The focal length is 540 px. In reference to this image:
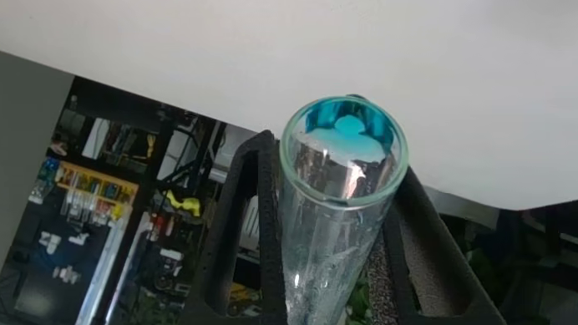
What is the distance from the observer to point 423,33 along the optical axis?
9.13 inches

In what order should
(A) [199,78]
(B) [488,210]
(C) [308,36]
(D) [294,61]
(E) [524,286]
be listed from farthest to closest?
(B) [488,210], (E) [524,286], (A) [199,78], (D) [294,61], (C) [308,36]

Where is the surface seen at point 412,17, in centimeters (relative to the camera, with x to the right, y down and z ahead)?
(5.0, -5.9, 22.1)

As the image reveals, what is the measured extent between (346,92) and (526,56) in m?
0.12

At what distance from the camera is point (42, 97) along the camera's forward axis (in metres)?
0.85

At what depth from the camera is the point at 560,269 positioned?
205.1cm

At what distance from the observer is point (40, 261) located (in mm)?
4146

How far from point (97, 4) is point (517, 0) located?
0.779ft

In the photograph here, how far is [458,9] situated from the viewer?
0.20 metres

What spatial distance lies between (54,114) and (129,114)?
2.645 feet

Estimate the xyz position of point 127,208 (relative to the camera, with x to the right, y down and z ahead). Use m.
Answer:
(-0.692, 0.197, 2.283)

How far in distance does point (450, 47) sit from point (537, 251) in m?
2.00

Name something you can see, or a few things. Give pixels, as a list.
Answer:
- tube [332, 223]

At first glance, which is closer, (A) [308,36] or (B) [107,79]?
(A) [308,36]

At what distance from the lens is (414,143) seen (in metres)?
0.38

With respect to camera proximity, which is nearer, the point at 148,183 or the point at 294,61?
the point at 294,61

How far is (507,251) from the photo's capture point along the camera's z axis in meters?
2.15

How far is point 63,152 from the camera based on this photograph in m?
2.09
